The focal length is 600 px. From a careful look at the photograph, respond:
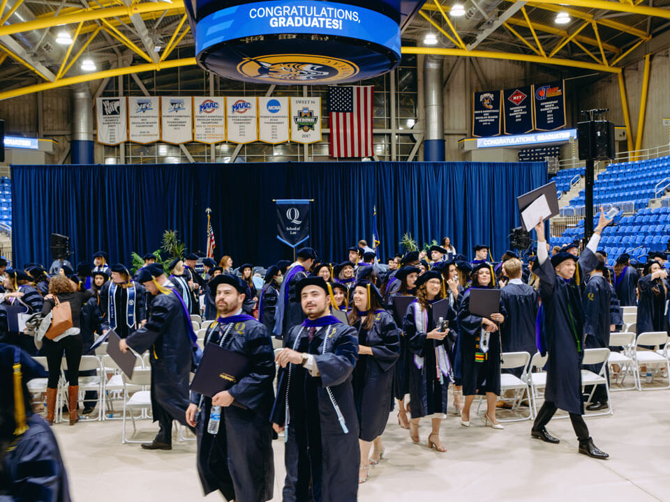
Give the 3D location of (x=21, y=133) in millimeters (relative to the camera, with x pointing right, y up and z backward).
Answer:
(-13012, 4884, -24143)

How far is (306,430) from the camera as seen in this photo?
3369 millimetres

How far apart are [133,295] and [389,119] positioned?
20.2m

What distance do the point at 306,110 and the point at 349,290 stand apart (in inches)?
746

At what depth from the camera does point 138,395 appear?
18.0 ft

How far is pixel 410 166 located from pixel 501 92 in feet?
28.9

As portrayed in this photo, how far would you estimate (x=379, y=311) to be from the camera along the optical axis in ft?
14.4

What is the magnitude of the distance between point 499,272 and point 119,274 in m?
5.56

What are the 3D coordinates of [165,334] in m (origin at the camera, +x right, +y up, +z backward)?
(-1.44, -0.71, -5.05)

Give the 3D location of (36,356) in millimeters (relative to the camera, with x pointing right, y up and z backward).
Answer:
(-3333, -1183, -6516)

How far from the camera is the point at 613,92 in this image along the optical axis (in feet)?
83.0

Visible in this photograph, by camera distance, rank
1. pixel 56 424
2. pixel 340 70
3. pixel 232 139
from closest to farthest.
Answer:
pixel 56 424 → pixel 340 70 → pixel 232 139

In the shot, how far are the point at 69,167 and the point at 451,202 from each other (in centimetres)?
1201

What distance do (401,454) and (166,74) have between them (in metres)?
22.4

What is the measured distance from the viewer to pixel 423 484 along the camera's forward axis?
4526 millimetres

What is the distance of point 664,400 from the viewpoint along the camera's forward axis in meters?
6.84

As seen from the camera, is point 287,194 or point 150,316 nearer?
point 150,316

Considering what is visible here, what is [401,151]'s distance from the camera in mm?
26001

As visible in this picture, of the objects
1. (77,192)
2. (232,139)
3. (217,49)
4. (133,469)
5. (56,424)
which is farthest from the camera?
(232,139)

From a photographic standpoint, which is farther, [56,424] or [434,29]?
[434,29]

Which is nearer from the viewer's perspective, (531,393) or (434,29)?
(531,393)

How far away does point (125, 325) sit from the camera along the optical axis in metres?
7.03

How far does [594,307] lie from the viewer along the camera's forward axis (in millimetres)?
6476
